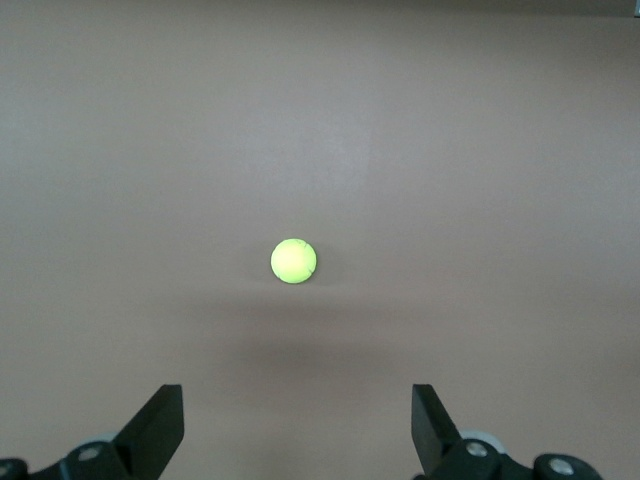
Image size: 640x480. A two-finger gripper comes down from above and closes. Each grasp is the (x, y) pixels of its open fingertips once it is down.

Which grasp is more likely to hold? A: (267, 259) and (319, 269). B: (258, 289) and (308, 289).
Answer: A

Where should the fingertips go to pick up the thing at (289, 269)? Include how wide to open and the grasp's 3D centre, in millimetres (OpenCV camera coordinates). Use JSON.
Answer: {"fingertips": [[269, 245], [319, 273]], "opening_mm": 86, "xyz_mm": [-43, 23, 583]}

